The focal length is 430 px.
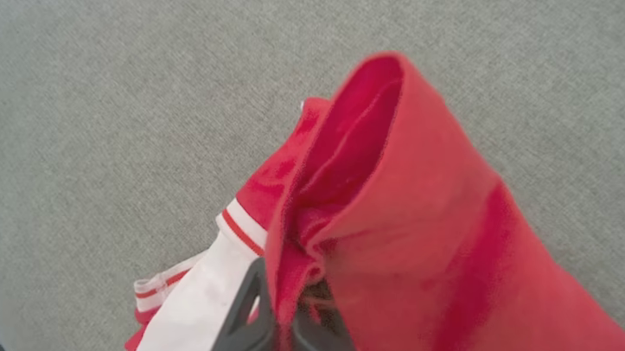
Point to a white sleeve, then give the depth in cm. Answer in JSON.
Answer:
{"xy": [193, 335], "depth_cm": 17.8}

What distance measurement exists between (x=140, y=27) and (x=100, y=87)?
0.145ft

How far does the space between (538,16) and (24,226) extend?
30.3 centimetres

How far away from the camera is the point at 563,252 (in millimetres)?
184

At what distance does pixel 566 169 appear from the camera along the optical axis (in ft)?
0.641

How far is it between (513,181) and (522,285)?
4.8 centimetres

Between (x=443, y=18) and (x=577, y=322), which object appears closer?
(x=577, y=322)

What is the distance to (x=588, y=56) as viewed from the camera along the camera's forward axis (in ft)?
0.697

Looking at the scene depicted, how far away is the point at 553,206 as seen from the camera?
0.191 meters

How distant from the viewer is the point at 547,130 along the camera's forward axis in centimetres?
20.2

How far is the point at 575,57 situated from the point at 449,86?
6.0 cm

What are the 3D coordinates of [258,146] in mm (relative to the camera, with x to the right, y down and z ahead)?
(-28, -15, 218)

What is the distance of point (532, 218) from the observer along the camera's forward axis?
0.189 meters

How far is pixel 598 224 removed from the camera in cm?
18.7

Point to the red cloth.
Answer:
(417, 230)

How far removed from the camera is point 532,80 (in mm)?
211

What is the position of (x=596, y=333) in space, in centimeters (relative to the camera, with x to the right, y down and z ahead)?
(11.1, 6.2, 17.1)
